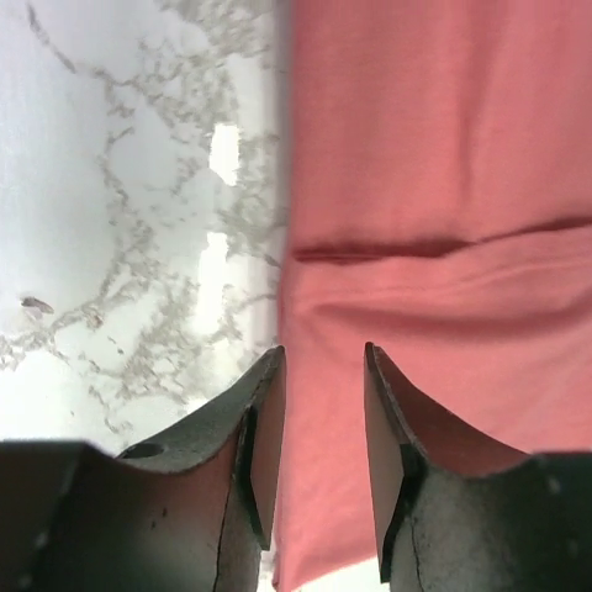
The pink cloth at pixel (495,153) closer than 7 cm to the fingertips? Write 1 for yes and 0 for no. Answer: 0
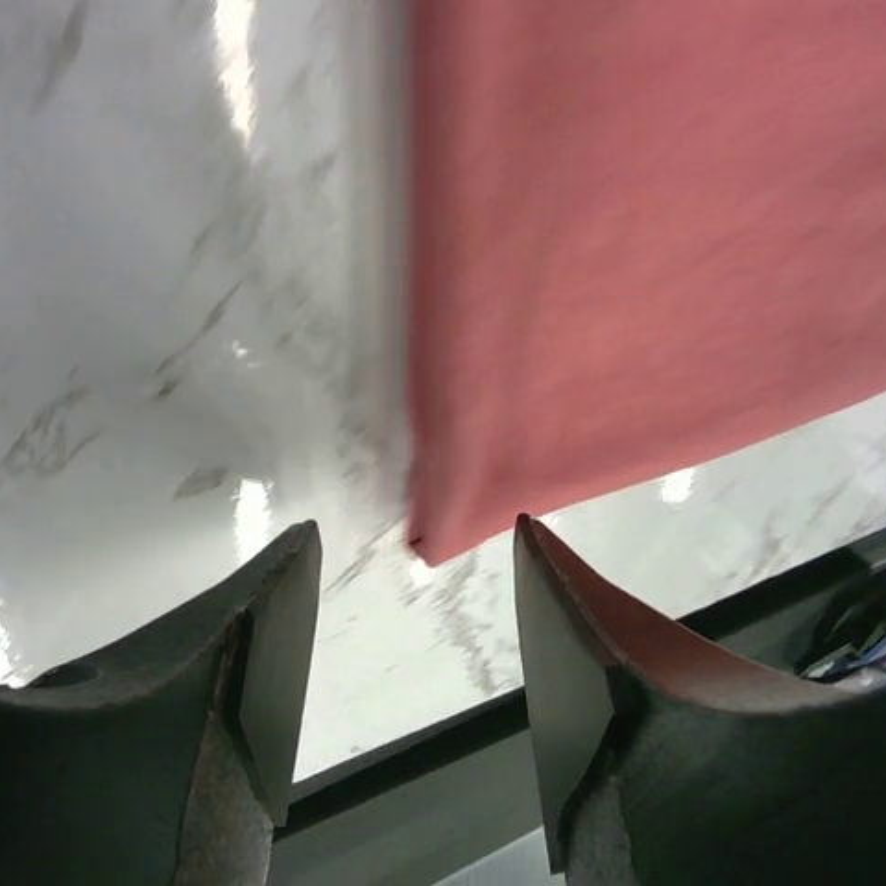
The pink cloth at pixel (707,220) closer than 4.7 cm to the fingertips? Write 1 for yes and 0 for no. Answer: 0
